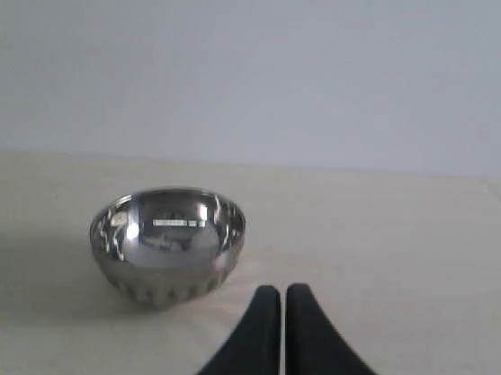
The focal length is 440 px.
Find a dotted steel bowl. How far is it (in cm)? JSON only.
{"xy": [168, 244], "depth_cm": 45.7}
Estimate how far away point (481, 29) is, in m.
0.599
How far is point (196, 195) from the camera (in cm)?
45.5
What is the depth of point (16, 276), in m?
0.424
